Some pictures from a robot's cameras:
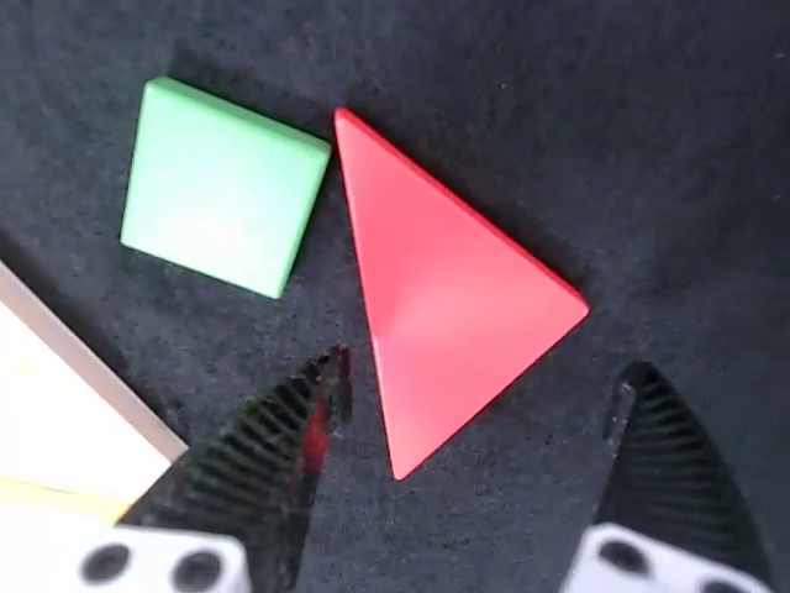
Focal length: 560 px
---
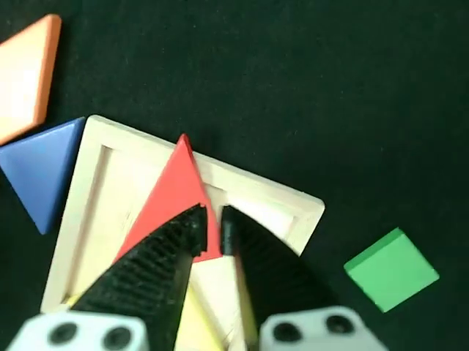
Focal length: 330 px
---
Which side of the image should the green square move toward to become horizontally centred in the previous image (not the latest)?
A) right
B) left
A
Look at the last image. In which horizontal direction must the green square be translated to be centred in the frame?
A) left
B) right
A
